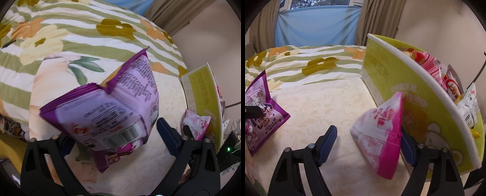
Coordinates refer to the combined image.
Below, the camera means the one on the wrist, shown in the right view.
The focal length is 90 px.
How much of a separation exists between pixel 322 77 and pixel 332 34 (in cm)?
100.4

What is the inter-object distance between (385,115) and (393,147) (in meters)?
0.037

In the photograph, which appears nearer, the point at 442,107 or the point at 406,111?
the point at 442,107

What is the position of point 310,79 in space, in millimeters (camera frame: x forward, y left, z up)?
(462, 333, 140)

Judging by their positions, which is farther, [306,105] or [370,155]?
[306,105]

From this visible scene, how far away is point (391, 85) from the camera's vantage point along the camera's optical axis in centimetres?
14.5

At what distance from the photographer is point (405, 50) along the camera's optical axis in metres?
0.193

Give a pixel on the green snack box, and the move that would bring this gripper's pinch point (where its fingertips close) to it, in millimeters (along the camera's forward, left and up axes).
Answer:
(395, 84), offset (4, -44, 64)

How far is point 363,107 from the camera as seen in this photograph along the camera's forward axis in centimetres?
20.3

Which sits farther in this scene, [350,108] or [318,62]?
[318,62]

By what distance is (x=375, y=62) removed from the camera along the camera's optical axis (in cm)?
17.8

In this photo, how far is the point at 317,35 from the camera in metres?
0.906

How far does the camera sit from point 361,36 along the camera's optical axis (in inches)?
40.26

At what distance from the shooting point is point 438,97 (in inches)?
2.78

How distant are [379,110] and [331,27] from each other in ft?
4.627

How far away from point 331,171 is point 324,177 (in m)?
0.017

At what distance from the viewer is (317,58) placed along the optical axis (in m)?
0.604

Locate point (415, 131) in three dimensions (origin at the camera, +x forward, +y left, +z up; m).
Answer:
(0.108, -0.066, -0.039)

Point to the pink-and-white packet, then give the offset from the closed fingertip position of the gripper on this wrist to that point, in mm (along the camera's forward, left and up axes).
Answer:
(380,128), offset (-30, -15, 8)
